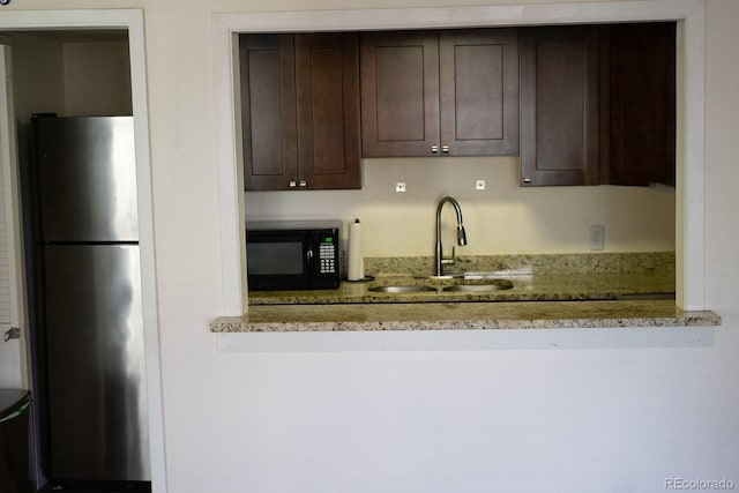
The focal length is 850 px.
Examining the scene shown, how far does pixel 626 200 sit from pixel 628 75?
76 centimetres

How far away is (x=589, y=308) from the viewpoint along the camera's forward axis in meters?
3.06

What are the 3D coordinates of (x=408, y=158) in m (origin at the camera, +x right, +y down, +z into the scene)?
(0.21, -0.49, 4.70)

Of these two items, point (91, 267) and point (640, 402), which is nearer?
point (640, 402)

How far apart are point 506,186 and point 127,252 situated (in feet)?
6.70

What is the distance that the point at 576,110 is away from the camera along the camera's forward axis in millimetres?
4305

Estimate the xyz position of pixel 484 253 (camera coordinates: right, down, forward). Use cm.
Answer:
(64, 4, 470)

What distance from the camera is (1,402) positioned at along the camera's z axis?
3570mm

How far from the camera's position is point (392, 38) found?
4.35 metres

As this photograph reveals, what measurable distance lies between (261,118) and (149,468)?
72.9 inches

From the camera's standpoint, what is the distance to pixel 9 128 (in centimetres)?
385

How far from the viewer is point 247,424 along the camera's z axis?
302cm

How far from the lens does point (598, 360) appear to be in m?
2.92

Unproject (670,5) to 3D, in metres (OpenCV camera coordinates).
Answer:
(1.01, -0.81, 2.86)

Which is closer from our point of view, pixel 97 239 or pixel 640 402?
pixel 640 402

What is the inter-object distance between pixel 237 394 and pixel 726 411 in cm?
170

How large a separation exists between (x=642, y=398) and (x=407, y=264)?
1986 millimetres

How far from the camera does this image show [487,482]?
296 cm

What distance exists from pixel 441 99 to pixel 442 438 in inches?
78.0

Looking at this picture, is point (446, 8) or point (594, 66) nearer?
point (446, 8)

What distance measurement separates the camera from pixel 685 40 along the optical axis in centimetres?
287
